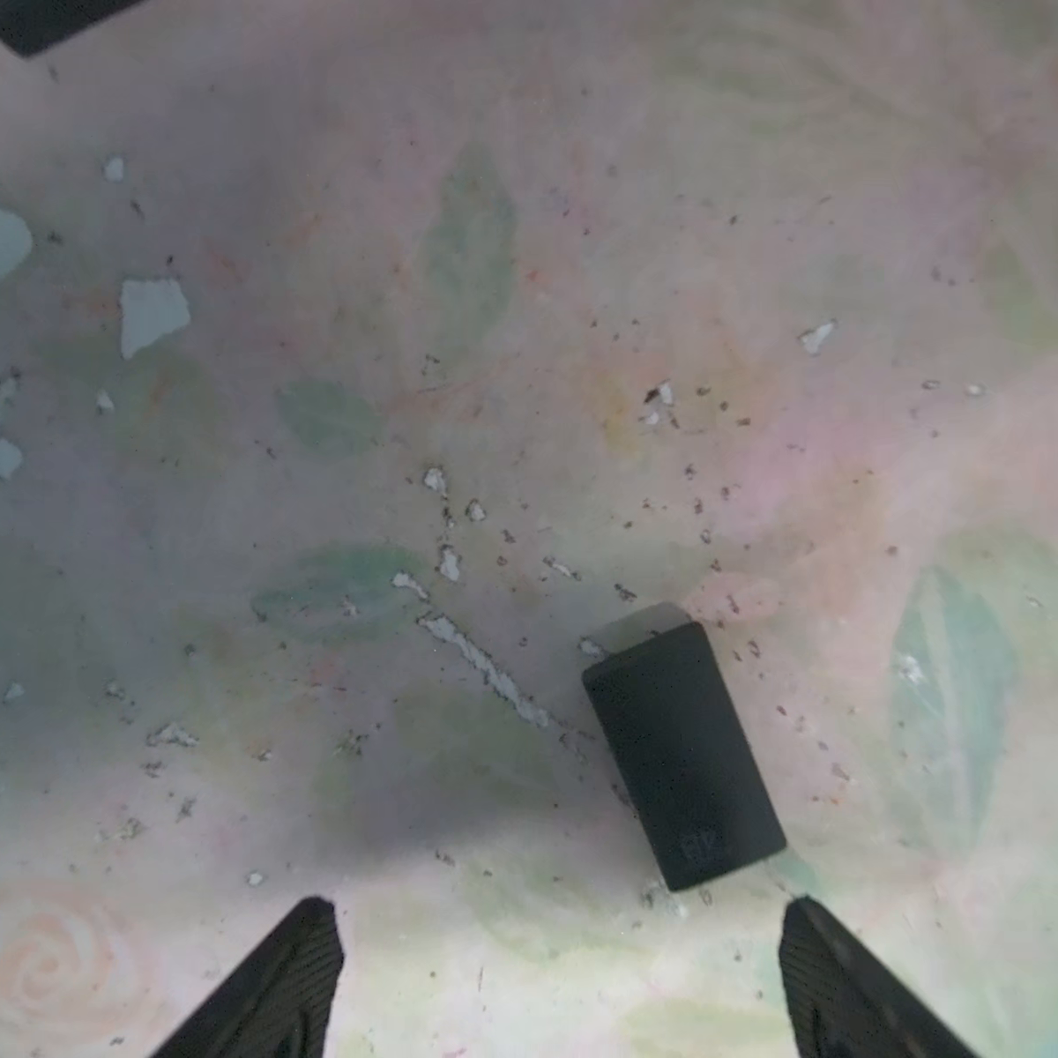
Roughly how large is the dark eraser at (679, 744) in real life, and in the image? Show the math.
True size ≈ 4.5 cm
Edges: (638, 644), (730, 870)
Size in pixels = √((730 - 638)² + (870 - 644)²) = 244 px
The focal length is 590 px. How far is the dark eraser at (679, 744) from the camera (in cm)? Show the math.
Distance from the camera = focal length · true size / size in pixels = 590 · 4.5 / 244 = 10.9 cm
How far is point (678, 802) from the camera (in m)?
0.11
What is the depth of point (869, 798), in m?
0.12
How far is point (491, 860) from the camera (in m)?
0.12
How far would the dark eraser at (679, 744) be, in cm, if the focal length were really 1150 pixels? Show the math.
Distance from the camera = focal length · true size / size in pixels = 1150 · 4.5 / 244 = 21.2 cm
